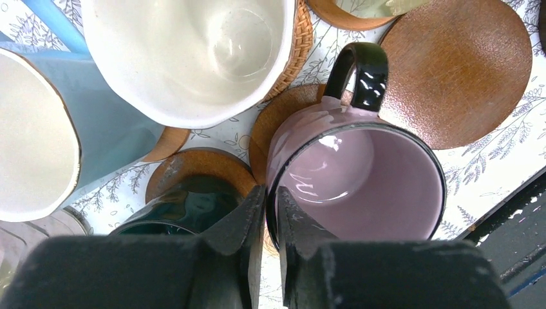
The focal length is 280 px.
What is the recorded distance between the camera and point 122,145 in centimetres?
15.3

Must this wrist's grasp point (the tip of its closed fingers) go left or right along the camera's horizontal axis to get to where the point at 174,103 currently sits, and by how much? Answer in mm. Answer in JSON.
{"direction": "left", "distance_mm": 39}

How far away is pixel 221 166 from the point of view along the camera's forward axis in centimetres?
23.3

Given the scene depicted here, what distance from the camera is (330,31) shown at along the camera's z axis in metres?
0.206

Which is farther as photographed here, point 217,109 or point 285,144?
point 285,144

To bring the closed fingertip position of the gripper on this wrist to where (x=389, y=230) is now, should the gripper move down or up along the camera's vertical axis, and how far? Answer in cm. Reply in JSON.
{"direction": "down", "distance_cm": 2.2}

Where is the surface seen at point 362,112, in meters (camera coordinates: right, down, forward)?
(0.041, -0.020, 0.127)

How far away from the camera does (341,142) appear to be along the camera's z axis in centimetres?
17.9

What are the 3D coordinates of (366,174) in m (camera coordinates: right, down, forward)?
(0.061, 0.011, 0.183)

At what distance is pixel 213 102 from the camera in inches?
4.60

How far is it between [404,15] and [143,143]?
0.650 ft

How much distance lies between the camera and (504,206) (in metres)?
0.231

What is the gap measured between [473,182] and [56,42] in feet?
1.197

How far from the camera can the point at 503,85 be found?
196 millimetres

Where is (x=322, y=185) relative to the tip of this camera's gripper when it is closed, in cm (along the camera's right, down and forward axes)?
(3.6, 0.0, 4.1)

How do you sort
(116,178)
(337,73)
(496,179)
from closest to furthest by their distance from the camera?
1. (337,73)
2. (496,179)
3. (116,178)

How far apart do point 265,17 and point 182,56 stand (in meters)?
0.087

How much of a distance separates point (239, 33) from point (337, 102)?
0.358ft

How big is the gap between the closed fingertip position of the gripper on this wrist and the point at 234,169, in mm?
90

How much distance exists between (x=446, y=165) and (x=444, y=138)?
0.030 meters

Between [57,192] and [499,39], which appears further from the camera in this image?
[499,39]

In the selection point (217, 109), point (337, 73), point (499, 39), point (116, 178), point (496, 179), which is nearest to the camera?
point (217, 109)

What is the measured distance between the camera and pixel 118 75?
4.28 inches

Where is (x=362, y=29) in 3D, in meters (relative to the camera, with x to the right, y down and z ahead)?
(0.064, -0.093, 0.199)

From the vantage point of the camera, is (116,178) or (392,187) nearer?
(392,187)

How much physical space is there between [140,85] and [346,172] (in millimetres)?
132

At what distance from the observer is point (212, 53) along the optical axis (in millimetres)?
215
